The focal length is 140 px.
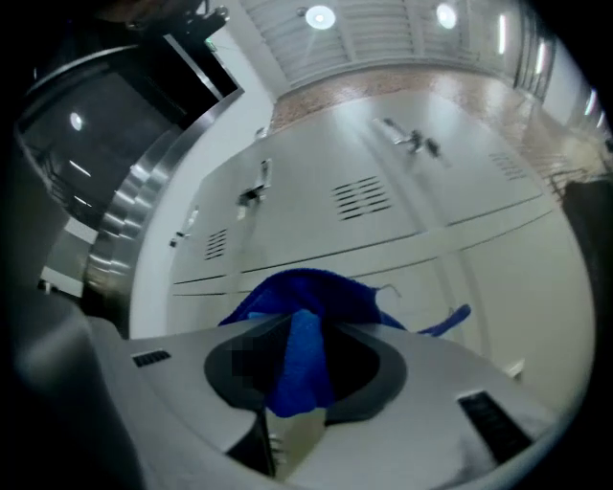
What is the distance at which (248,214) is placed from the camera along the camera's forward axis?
0.257m

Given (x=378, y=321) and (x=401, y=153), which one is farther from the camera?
(x=401, y=153)

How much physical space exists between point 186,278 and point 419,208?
0.457 m

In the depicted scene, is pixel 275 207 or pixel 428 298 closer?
pixel 428 298

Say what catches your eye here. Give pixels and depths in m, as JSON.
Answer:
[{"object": "cloth", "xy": [305, 304], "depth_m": 0.105}]

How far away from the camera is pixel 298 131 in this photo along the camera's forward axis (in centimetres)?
31.7

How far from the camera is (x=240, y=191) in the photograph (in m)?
0.304

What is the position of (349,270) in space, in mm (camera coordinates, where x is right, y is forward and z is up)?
(45, 150, -29)

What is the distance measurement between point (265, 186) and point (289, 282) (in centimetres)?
22.8

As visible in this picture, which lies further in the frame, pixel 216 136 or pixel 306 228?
pixel 216 136

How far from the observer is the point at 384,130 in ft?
0.688

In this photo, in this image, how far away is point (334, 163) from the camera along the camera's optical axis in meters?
0.221

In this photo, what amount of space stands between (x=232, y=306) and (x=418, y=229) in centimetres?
26.5

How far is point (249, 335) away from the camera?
64mm

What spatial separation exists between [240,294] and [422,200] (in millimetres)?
273

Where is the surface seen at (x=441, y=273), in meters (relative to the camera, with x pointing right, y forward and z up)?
(0.131, 0.110, -0.029)

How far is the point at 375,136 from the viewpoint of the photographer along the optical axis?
0.211 m

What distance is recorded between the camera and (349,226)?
0.556 feet
